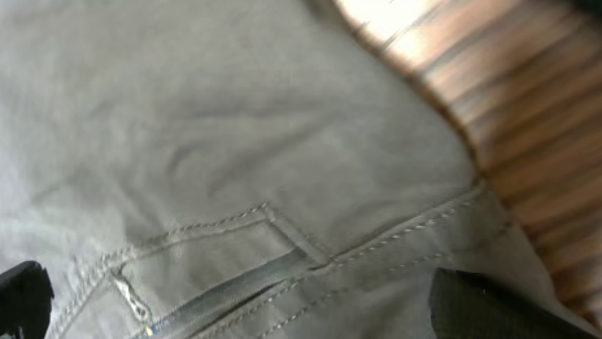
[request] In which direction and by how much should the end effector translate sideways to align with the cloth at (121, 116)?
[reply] 36 millimetres left
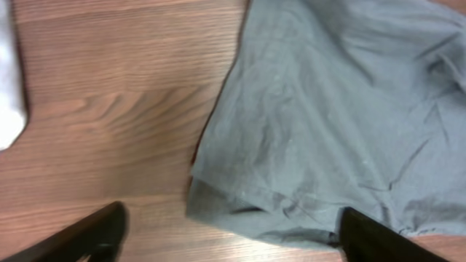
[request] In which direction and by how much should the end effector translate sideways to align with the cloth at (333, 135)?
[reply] 122 millimetres right
